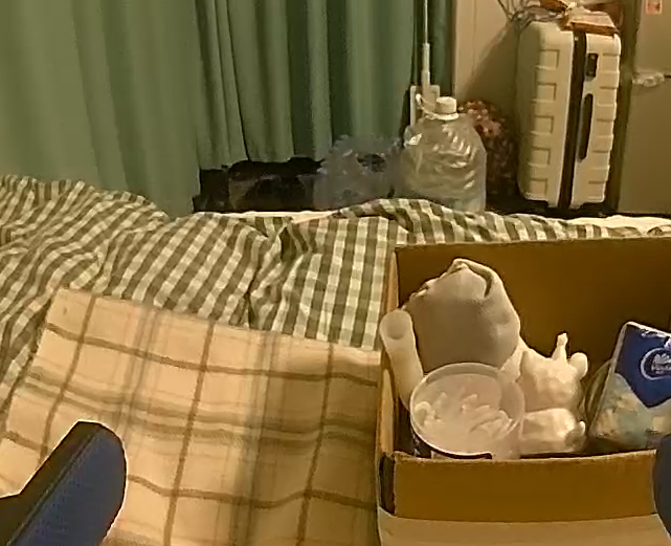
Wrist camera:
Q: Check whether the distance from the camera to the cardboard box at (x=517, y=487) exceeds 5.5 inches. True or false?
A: True.
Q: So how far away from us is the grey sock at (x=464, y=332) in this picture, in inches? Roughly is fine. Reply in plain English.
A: Somewhere near 15 inches.
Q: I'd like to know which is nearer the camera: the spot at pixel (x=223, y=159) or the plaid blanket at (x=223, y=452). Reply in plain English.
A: The plaid blanket at (x=223, y=452), by the look of it.
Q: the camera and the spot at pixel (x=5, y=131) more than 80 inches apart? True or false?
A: False.
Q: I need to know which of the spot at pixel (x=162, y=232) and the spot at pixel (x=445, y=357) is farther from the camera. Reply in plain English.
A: That would be the spot at pixel (x=162, y=232).
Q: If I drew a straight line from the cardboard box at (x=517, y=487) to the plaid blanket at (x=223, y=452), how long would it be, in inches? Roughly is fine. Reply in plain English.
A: The distance is about 8 inches.
